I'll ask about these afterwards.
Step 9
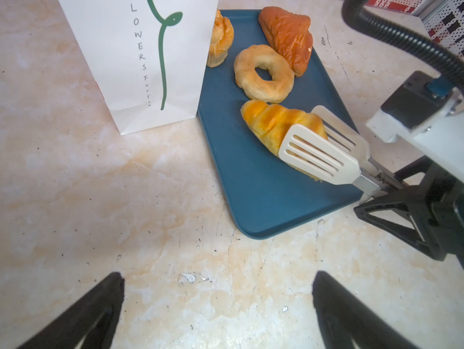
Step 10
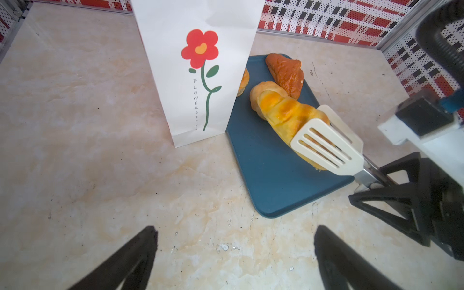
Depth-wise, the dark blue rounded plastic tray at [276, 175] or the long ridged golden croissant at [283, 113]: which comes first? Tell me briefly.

The long ridged golden croissant is closer.

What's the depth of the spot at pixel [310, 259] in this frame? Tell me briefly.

It's 302 millimetres away.

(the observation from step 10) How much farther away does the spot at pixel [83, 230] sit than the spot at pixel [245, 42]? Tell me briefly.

Around 71 millimetres, I think.

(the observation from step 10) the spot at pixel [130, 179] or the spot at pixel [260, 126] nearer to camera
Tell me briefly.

The spot at pixel [130, 179], by the look of it.

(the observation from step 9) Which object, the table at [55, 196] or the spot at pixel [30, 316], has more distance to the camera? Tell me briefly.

The table at [55, 196] is further away.

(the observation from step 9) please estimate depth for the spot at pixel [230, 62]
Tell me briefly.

Its depth is about 342 millimetres.

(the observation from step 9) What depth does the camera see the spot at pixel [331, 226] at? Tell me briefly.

I'd say 307 millimetres.

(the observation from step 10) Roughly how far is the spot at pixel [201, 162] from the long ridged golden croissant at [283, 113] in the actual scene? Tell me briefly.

Roughly 185 millimetres.

